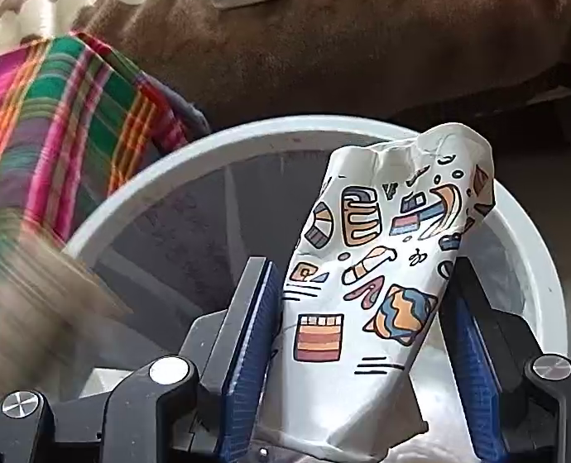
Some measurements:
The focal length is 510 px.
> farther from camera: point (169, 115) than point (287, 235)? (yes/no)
yes
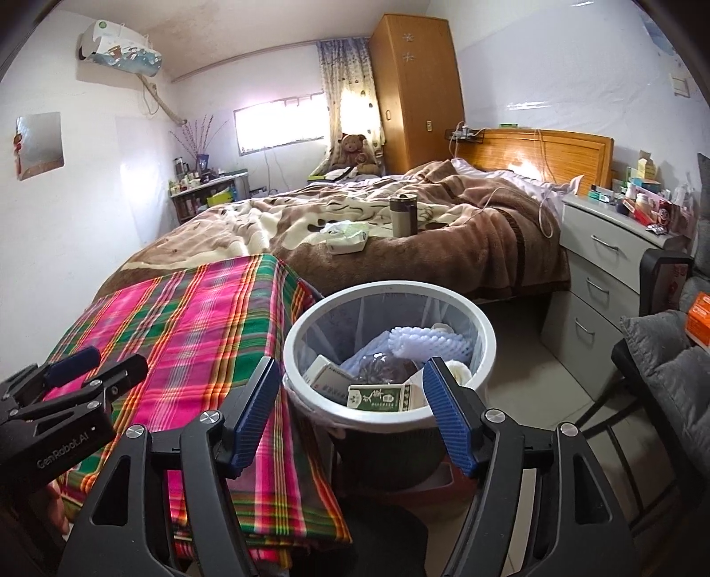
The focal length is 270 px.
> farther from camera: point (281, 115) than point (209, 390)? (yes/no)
yes
